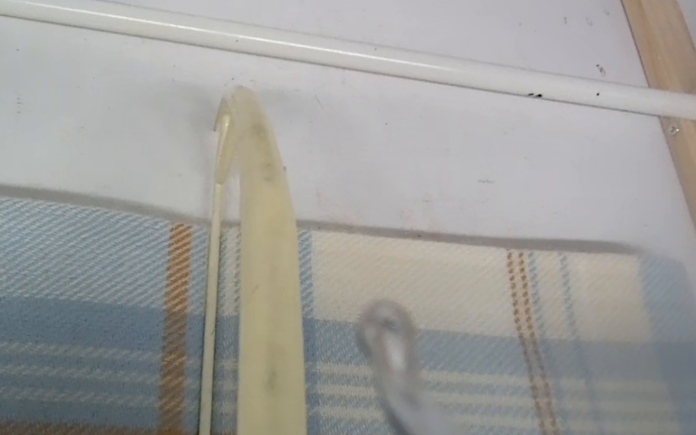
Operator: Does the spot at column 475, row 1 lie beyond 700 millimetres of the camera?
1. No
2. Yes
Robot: 1.
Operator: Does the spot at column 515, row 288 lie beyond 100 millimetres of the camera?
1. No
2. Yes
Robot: 2.
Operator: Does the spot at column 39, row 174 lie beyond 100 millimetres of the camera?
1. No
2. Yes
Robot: 2.
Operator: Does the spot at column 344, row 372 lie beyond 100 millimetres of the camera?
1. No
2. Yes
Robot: 2.
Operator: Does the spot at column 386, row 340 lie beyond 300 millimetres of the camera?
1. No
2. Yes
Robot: 1.
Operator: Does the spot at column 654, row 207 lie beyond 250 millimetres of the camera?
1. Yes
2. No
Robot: 1.
